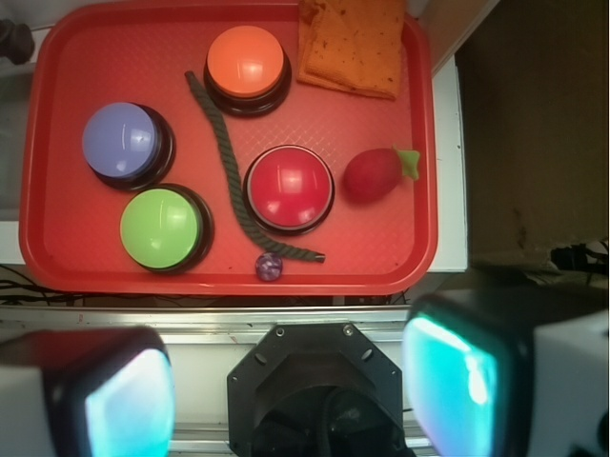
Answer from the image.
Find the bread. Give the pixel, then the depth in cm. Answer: I can't see the bread here.
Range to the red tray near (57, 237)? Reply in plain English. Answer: The image puts the red tray near (57, 237) at a depth of 30.1cm.
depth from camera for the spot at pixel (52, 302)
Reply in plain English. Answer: The spot at pixel (52, 302) sits 30.0cm from the camera.
